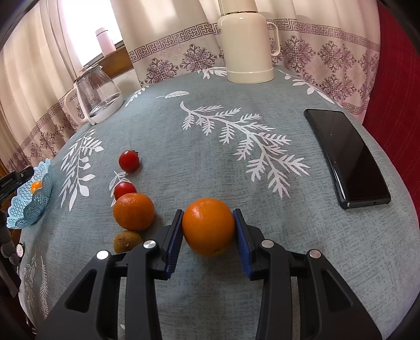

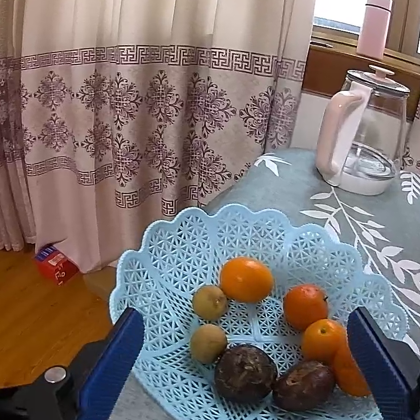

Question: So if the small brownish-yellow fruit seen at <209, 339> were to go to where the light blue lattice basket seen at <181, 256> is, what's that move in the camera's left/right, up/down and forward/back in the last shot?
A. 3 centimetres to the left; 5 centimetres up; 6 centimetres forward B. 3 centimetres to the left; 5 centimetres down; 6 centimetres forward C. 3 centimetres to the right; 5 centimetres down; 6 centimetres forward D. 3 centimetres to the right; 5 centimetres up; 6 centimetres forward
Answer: A. 3 centimetres to the left; 5 centimetres up; 6 centimetres forward

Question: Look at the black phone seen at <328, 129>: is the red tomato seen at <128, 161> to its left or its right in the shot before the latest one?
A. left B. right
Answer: A. left

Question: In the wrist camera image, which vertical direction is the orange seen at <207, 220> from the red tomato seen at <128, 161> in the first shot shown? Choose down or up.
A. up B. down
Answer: B. down

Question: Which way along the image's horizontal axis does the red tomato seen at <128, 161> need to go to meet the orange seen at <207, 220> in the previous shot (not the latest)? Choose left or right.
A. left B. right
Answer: B. right

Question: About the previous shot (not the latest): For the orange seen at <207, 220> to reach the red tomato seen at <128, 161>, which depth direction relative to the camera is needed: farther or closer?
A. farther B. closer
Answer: A. farther

